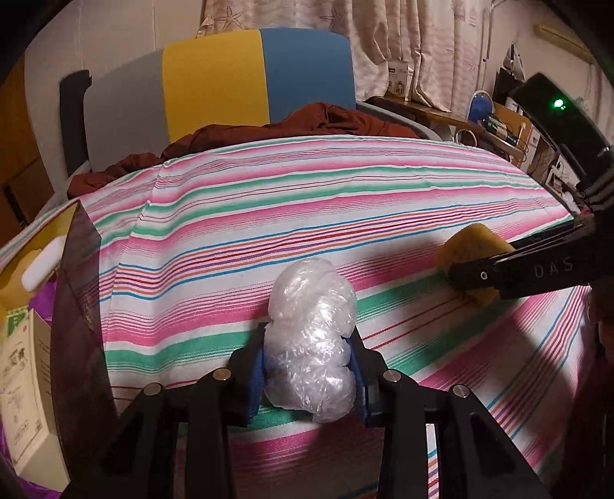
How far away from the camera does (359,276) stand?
0.520 ft

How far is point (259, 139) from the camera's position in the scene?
0.368 m

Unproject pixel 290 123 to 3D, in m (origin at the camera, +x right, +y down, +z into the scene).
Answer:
(-0.034, -0.339, 0.476)

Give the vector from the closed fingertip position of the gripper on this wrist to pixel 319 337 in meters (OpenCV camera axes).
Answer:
(0.006, -0.006, -0.035)

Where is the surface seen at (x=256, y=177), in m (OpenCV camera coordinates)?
(-0.057, -0.106, 0.258)

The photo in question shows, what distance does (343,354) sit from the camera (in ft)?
0.310

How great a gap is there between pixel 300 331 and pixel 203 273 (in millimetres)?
96

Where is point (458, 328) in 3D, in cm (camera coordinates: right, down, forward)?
(10.2, 4.0, 12.9)

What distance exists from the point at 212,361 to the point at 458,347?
147mm

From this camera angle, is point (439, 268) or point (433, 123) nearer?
point (439, 268)

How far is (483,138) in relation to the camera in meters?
1.128

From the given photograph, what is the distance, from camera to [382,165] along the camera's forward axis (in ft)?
0.976

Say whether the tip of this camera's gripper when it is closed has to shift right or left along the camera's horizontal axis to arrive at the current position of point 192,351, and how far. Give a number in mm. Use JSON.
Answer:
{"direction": "left", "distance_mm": 64}

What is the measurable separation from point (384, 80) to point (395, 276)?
1268 millimetres

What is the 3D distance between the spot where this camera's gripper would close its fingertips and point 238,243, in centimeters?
8.9

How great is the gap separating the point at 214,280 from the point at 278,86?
865 mm

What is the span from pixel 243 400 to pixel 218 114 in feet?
2.961

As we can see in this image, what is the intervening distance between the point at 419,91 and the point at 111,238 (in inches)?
54.10

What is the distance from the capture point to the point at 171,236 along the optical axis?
0.193m

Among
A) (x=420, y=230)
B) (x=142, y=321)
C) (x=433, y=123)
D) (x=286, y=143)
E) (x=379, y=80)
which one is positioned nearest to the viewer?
(x=142, y=321)

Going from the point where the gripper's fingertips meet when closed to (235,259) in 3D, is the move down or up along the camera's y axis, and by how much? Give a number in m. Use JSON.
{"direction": "up", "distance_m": 0.041}

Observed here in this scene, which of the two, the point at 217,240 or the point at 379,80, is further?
the point at 379,80

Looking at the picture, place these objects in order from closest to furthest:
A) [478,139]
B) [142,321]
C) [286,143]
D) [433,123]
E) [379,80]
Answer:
1. [142,321]
2. [286,143]
3. [433,123]
4. [379,80]
5. [478,139]

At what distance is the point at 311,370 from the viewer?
0.288ft

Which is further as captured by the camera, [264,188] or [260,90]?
[260,90]

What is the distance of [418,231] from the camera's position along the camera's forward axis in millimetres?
198

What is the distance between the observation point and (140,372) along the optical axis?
10.8cm
